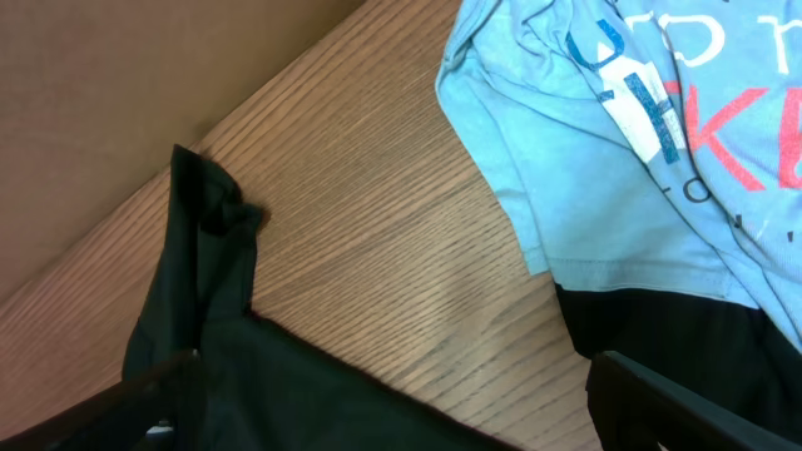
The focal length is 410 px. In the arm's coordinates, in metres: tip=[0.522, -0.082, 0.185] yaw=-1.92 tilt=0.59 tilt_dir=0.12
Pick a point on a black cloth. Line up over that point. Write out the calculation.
Black cloth: at (291, 400)
Spot straight below the gripper: (479, 299)
Offset right in the image ≈ -0.145 m
Offset up in the image ≈ -0.083 m
Image right, in the arm's axes = (cos(yaw), sin(yaw)) = (cos(-1.92), sin(-1.92)) = (-0.342, -0.940)
Image up, in the arm's axes = (-sin(yaw), cos(yaw)) = (0.940, -0.342)
Move = offset right · image right + offset up · image up = -0.145 · (-0.342, -0.940) + (-0.083) · (0.940, -0.342) = (-0.028, 0.165) m
Goal = tip + move = (0.522, -0.082) + (-0.028, 0.165) = (0.494, 0.083) m
Distance to move = √((-0.028)² + 0.165²) = 0.167 m
Already lined up (within 0.02 m)? 0.167 ≥ 0.02, so no
